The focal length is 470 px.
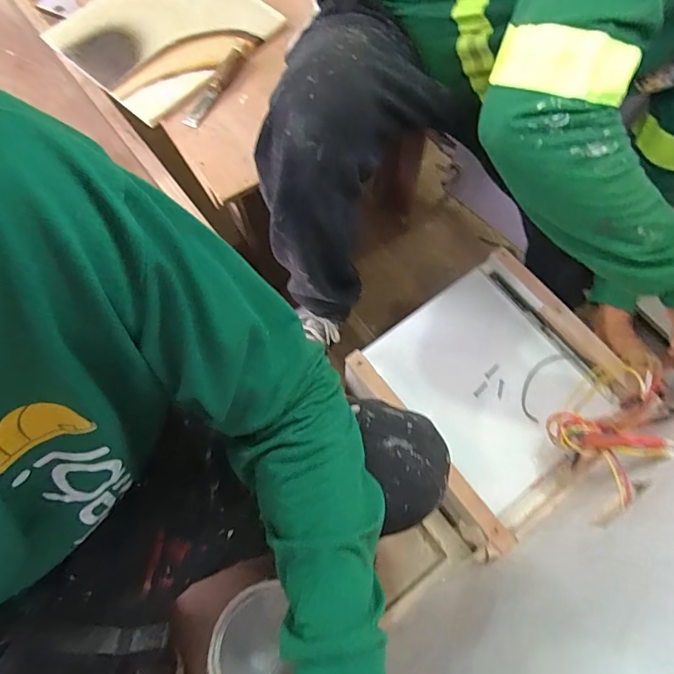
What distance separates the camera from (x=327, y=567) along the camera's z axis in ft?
1.139

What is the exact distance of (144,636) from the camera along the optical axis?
1.447 ft

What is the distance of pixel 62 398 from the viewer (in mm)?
258

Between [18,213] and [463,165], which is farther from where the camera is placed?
[463,165]

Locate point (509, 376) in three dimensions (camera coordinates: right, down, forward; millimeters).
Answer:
(287, 66, 787)

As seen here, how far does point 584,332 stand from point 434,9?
1.756ft

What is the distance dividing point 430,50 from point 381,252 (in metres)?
0.764

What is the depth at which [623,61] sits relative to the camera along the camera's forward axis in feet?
1.316

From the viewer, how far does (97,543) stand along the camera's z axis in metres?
0.462

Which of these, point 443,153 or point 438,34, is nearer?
point 438,34

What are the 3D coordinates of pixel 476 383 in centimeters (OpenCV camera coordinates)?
(23.1, 7.7, 78.4)

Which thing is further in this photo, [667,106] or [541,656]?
[667,106]

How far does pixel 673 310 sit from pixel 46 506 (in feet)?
2.054

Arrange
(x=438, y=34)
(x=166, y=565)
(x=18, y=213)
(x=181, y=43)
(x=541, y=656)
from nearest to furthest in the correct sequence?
(x=18, y=213), (x=541, y=656), (x=166, y=565), (x=438, y=34), (x=181, y=43)

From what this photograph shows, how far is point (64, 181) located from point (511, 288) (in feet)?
2.535

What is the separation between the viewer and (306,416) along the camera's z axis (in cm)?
38.4

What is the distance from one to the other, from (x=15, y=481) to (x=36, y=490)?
0.112ft

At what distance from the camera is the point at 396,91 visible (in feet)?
1.930

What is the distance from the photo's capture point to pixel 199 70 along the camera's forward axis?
902 millimetres

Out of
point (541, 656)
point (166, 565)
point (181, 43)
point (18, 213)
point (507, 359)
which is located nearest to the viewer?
point (18, 213)

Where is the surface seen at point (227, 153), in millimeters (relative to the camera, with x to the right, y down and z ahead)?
(-202, -337, 873)

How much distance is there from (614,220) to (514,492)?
1.477 feet

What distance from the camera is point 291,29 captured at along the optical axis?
3.119 ft
